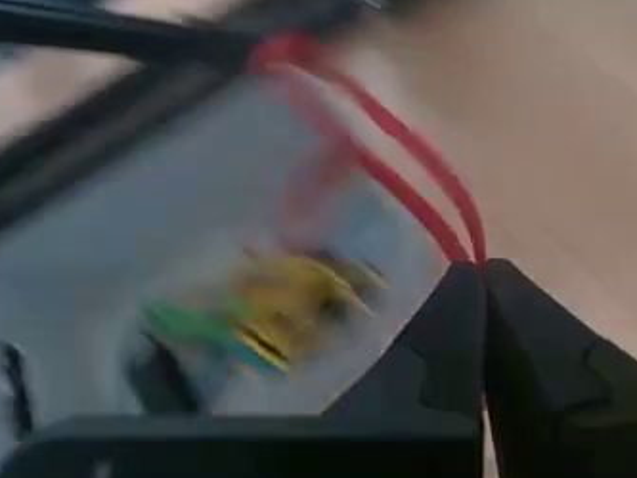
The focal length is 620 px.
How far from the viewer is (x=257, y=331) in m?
0.31

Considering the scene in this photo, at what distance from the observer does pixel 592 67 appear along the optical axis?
0.35m

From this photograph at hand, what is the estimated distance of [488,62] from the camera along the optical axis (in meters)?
0.38

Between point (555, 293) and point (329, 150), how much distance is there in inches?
5.98

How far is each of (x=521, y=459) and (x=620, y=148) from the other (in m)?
0.29

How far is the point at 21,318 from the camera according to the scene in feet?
1.09

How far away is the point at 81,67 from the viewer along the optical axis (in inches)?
20.44

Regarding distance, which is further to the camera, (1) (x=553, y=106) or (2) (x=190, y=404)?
(1) (x=553, y=106)

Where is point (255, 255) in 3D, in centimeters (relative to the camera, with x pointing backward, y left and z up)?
(-36.5, 3.4, -0.9)

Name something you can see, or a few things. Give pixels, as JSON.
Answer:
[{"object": "red rubber band", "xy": [373, 148]}]

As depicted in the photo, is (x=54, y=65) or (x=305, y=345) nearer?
(x=305, y=345)

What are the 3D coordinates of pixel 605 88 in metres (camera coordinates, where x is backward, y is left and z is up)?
(-0.340, -0.166, 0.087)

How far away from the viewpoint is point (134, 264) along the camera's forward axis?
367mm

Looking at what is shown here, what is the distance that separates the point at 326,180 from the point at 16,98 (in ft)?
0.97

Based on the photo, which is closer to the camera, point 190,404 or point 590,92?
point 190,404

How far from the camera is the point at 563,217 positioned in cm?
31.2

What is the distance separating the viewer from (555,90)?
0.35 meters
